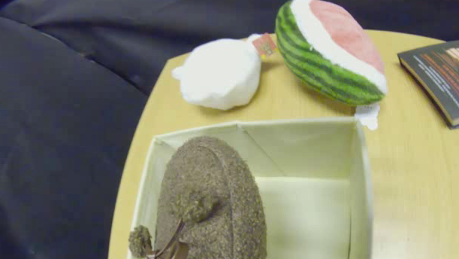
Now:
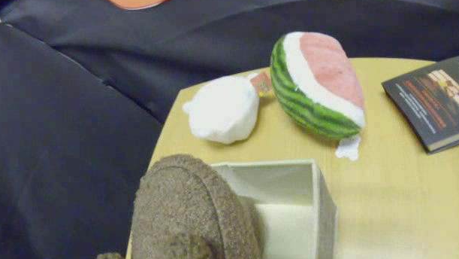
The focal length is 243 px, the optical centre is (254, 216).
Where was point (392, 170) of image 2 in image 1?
[414, 143]
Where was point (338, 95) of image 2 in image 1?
[359, 58]
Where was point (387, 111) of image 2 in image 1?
[405, 82]
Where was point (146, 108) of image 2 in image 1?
[130, 82]
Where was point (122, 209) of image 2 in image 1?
[106, 190]
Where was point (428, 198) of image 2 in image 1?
[452, 175]
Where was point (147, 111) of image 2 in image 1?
[132, 84]
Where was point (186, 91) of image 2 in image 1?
[176, 59]
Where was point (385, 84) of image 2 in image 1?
[401, 55]
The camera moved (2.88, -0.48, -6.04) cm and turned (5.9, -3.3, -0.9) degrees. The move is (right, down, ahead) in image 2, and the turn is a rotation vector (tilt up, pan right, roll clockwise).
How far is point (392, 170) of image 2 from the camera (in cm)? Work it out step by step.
Same point in image 1: (414, 143)
Lens distortion: too large to triangulate
Depth by eye ≈ 33.8 cm
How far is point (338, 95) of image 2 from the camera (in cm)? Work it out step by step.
Same point in image 1: (359, 58)
Lens distortion: too large to triangulate
Depth by eye ≈ 29.7 cm
